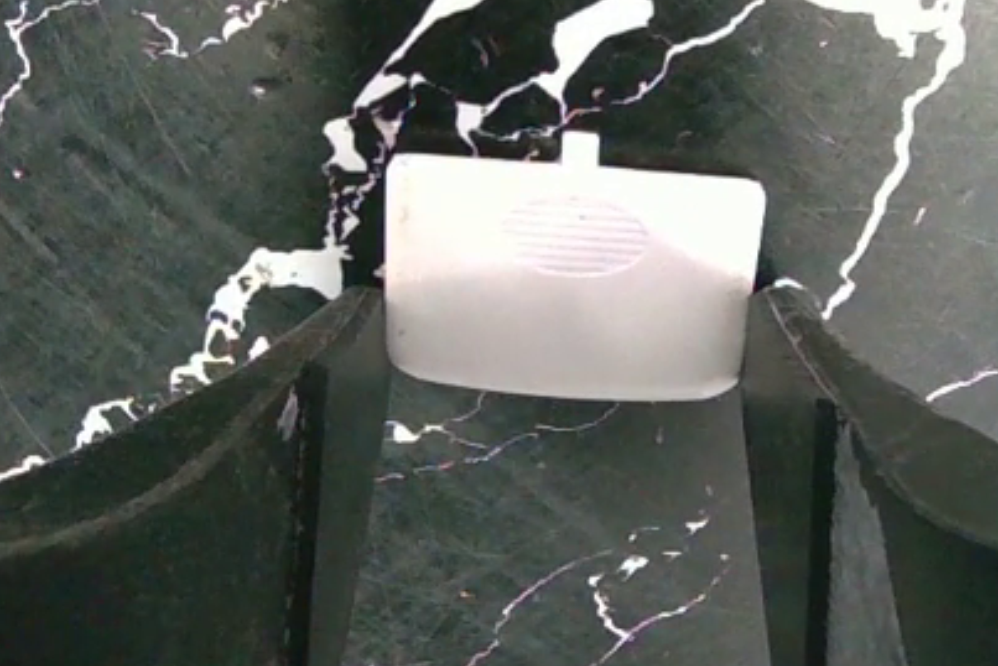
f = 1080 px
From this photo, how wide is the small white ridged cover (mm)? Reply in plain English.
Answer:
49 mm, roughly.
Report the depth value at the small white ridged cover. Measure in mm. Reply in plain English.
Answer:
Its depth is about 142 mm.
